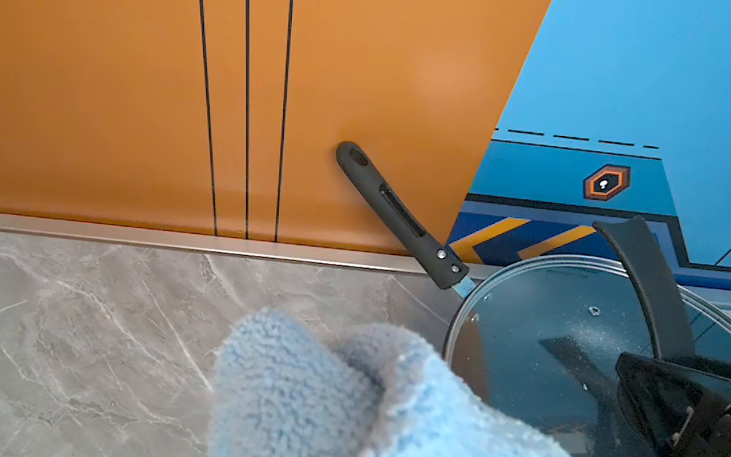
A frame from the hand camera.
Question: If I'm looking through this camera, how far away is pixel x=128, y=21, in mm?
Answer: Approximately 401 mm

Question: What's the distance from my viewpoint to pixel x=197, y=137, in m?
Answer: Approximately 0.483 m

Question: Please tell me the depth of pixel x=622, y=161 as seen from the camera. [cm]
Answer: Approximately 53.2 cm

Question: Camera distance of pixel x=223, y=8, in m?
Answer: Approximately 0.401 m

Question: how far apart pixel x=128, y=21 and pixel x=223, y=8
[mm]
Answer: Approximately 82 mm

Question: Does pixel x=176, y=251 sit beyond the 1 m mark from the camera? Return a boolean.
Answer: False

